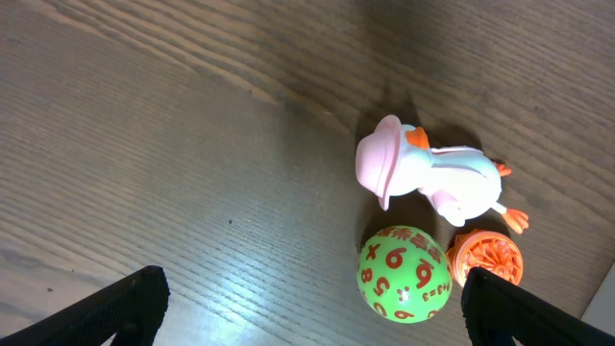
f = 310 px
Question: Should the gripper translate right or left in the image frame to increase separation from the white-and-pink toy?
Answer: left

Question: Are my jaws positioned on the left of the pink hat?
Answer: yes

